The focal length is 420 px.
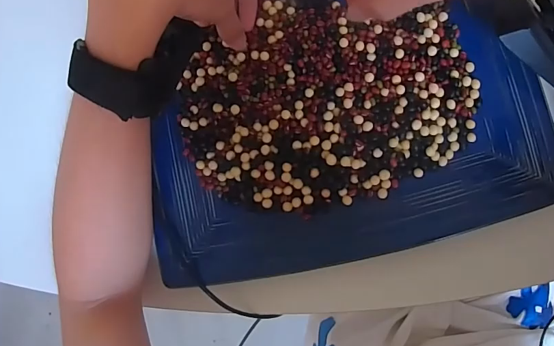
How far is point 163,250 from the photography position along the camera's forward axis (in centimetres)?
31.7

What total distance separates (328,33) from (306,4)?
0.030 meters

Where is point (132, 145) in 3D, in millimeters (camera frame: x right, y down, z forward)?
(-88, -15, 246)

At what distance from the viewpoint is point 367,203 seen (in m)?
0.296

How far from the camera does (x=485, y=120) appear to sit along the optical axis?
0.277 metres

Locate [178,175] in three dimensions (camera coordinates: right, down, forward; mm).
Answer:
(-77, 3, 324)

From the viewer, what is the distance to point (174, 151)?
32.4 cm

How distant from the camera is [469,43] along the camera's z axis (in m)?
0.279

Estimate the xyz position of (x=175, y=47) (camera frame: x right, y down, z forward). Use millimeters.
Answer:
(-65, -79, 254)

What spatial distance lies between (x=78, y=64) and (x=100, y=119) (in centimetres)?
3.5

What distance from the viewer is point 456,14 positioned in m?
0.282

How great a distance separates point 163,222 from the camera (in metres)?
0.319

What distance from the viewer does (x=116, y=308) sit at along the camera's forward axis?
286 mm

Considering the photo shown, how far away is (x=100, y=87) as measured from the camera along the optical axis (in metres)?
0.211

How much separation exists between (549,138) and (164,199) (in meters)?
0.293
